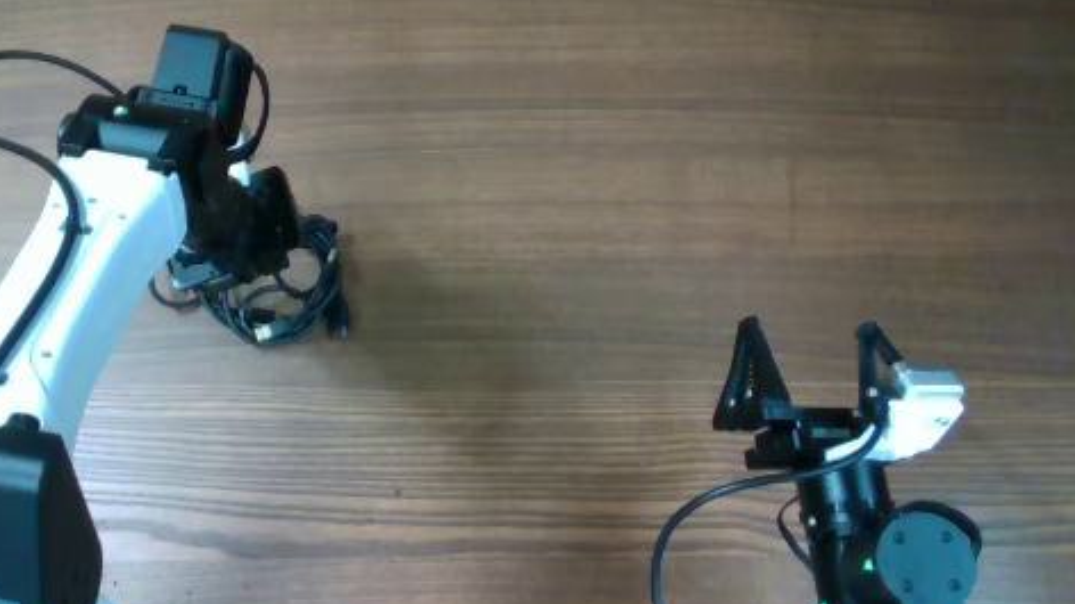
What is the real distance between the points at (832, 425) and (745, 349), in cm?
8.1
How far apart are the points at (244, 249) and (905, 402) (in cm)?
47.0
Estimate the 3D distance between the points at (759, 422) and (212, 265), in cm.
39.3
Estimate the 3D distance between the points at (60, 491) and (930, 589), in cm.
46.6
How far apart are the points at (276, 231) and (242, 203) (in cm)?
4.6
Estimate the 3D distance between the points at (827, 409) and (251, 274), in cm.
40.7
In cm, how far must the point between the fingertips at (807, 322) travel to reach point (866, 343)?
5.0
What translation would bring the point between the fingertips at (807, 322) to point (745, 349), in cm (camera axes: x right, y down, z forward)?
-4.9, 1.9, -1.6
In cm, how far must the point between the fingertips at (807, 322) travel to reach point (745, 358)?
5.8
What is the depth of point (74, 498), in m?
0.454
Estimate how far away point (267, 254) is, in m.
0.740
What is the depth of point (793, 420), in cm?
67.5
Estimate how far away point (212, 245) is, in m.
0.700
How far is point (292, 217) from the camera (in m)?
0.742
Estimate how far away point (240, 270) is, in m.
0.745
